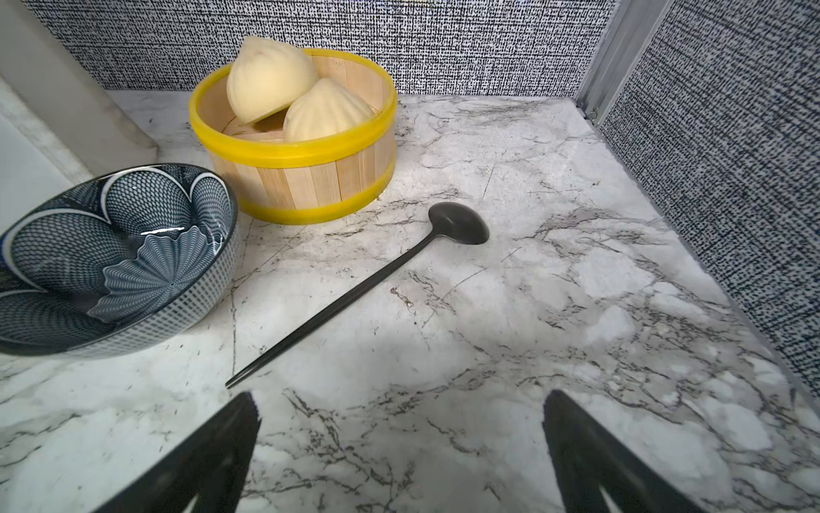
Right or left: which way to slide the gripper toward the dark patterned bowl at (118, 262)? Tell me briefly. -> Left, as far as I can tell.
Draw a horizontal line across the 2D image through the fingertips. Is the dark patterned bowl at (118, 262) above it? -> Yes.
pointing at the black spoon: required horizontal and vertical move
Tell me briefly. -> About 45 mm to the right and 4 mm up.
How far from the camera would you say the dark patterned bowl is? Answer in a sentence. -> The dark patterned bowl sits about 182 mm away.
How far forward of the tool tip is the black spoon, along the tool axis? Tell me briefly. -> 144 mm in the pointing direction.
